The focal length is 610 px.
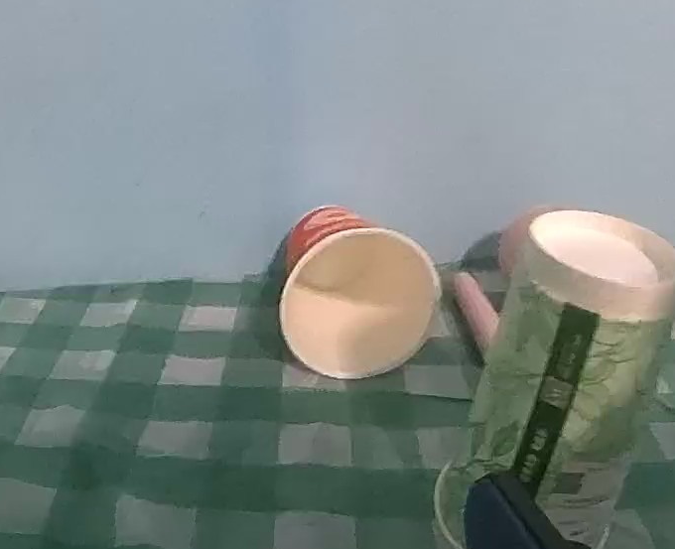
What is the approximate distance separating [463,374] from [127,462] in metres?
0.195

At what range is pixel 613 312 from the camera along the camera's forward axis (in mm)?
181

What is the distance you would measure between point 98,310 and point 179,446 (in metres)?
0.153

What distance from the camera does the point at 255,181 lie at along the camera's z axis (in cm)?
41.9

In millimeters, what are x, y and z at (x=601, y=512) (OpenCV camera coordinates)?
(109, 91, 215)

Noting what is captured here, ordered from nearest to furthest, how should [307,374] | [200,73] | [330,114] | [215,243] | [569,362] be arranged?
[569,362] < [307,374] < [200,73] < [330,114] < [215,243]

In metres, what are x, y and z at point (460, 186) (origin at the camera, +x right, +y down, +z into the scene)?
(0.093, -0.065, 0.447)

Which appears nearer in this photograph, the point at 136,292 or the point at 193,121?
the point at 193,121

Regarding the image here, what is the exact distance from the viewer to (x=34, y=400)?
0.308 meters

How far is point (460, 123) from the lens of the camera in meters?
0.424

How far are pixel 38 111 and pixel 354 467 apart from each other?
12.01 inches

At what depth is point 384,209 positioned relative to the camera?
44.6 centimetres

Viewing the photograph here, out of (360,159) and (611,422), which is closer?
(611,422)

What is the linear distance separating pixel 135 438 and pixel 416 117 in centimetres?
28.0

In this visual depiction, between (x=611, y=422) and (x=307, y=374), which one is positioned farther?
(x=307, y=374)

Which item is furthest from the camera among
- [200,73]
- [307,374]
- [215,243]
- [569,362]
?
[215,243]

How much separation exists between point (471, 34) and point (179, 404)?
30.8 cm

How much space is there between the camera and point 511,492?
0.103m

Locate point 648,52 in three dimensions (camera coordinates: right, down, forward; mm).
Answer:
(255, -173, 418)

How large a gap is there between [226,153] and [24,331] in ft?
0.604

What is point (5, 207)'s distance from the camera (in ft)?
1.293

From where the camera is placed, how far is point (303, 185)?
0.426 metres

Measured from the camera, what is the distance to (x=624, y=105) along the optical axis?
43.7 centimetres
